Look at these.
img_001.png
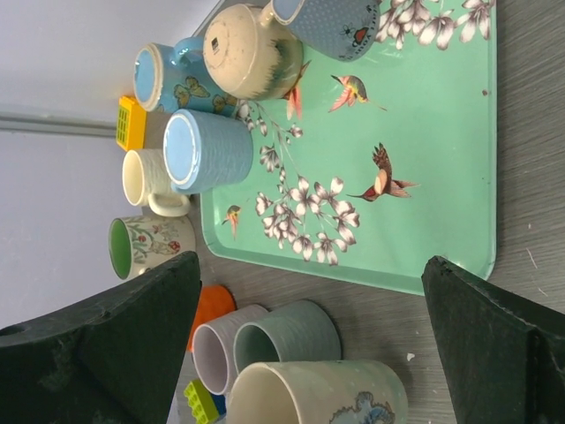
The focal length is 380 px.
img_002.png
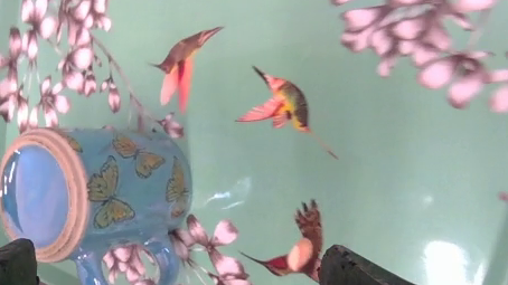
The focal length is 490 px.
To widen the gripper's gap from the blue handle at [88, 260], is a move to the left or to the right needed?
Right
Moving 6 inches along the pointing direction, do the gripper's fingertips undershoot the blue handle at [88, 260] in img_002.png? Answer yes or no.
No
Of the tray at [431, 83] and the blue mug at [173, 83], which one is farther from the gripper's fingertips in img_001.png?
The blue mug
